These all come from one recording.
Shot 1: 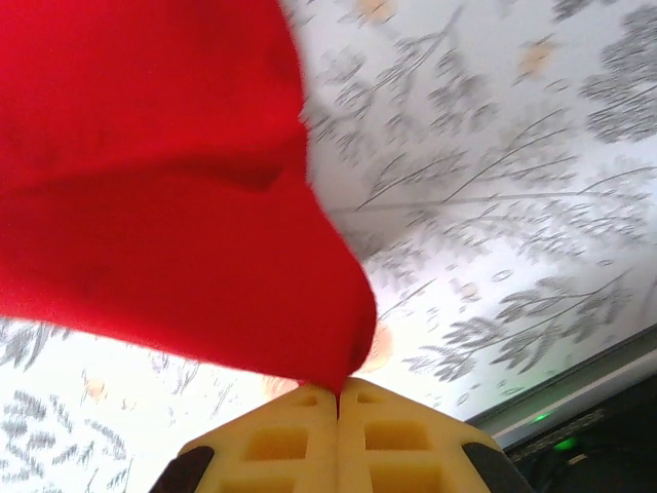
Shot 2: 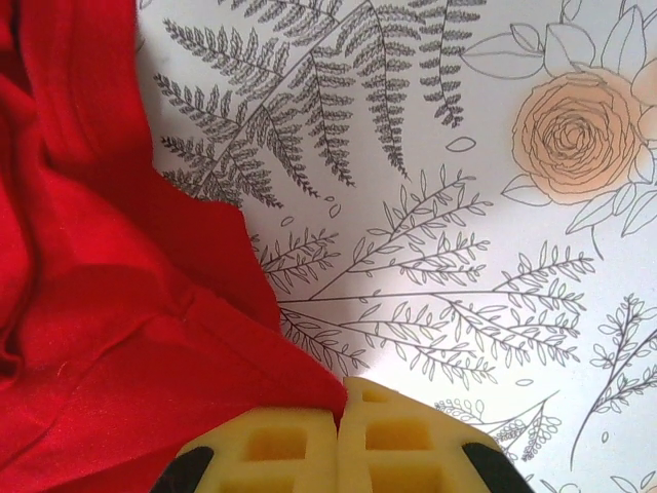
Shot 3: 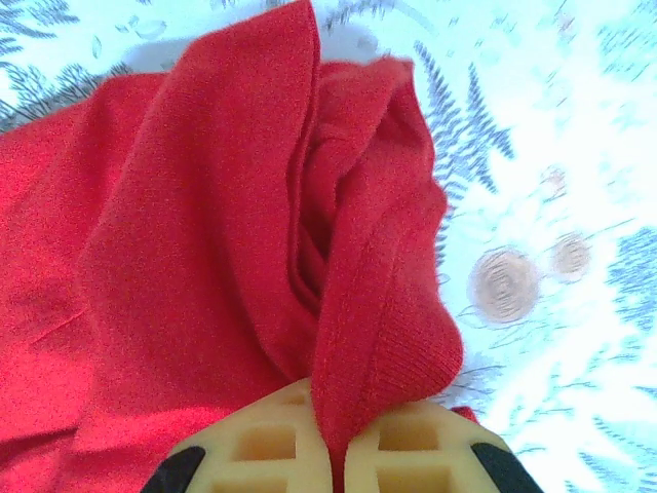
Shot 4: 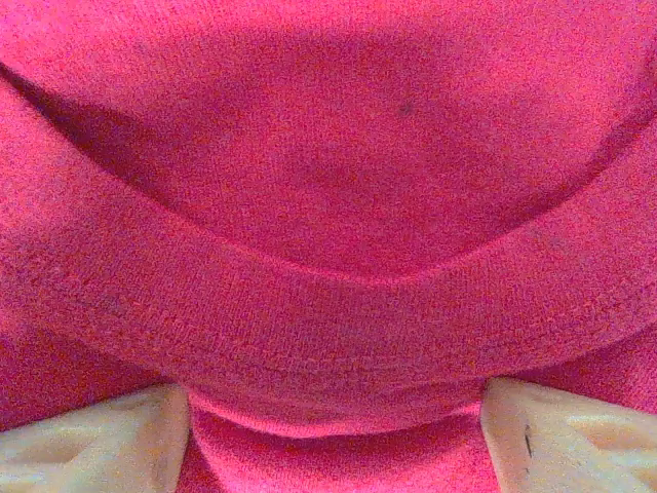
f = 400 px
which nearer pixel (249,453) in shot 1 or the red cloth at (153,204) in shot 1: pixel (249,453) in shot 1
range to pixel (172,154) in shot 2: 13.9 centimetres
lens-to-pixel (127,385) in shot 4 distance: 8.5 centimetres
